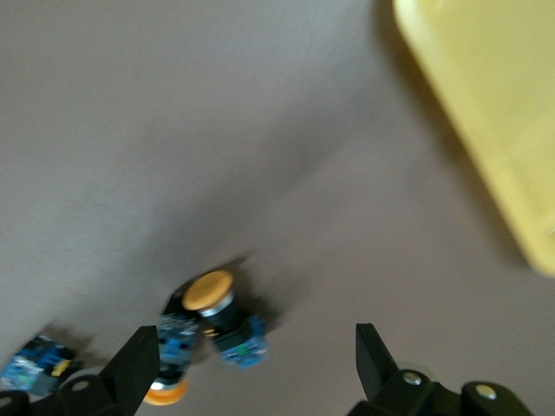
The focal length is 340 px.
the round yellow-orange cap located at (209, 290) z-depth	248 mm
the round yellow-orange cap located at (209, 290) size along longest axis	41 mm
